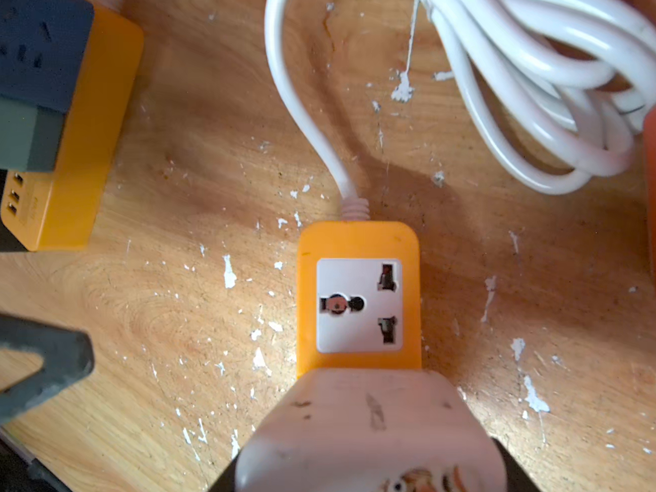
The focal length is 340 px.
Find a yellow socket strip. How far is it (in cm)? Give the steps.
Pixel: (50, 202)
Edge pixels: (35, 250), (109, 10)
Size in the image = sqrt((109 - 35)^2 + (250 - 10)^2) = 251 px
Real size ≈ 15.4 cm
Depth = focal length * real size / size in the image = 340 * 15.4 / 251 = 20.9 cm
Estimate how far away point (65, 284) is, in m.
0.271
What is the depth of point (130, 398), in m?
0.252
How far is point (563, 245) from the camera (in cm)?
14.3
